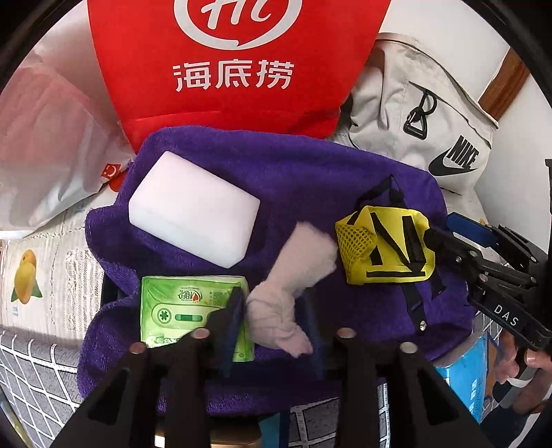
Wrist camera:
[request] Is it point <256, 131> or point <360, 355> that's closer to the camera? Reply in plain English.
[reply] Point <360, 355> sits closer.
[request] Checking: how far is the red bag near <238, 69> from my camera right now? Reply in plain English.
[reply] I'd estimate 0.126 m.
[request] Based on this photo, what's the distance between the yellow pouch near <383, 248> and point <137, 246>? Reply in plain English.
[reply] About 0.197 m.
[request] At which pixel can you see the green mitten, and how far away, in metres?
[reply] This image doesn't seem to have a green mitten in it.
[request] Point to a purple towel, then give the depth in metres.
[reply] <310, 179>, 0.204 m
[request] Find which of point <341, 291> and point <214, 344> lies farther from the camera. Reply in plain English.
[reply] It would be point <341, 291>.
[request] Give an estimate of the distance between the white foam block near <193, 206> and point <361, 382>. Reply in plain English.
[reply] Approximately 0.129 m.
